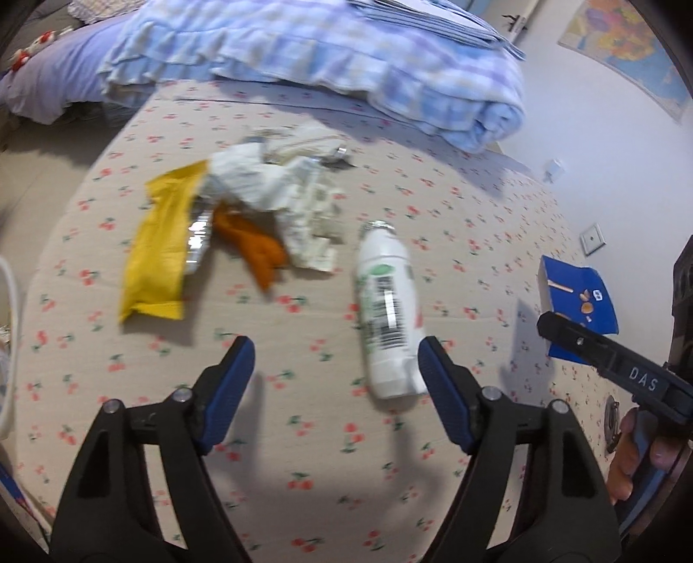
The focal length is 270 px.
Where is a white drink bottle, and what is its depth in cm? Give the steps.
Position in the image: (388, 303)
Edges: (357, 313), (419, 305)
Size in the image = √((419 − 357)² + (313 − 305)²) = 63 px
Real size ≈ 3.8 cm
Distance from the camera = focal length × real size / size in the image = 270 × 3.8 / 63 = 16.3 cm
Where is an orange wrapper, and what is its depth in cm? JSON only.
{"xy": [256, 251], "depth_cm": 15.8}
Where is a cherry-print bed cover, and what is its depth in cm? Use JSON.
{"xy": [303, 455], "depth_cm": 12.4}
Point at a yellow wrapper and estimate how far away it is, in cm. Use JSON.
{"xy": [160, 247], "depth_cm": 12.4}
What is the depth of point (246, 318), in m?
0.15
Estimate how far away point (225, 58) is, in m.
0.23
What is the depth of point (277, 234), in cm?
16.9
